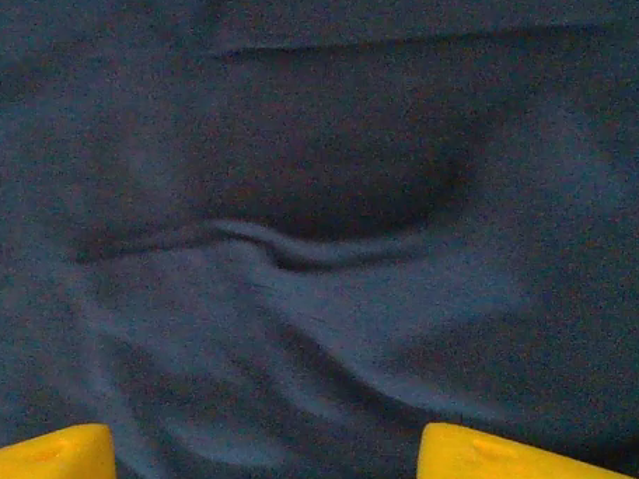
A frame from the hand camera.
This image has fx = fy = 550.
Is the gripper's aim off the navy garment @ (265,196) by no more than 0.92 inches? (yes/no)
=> yes
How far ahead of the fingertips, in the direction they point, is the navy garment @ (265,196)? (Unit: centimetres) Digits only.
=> 9.0
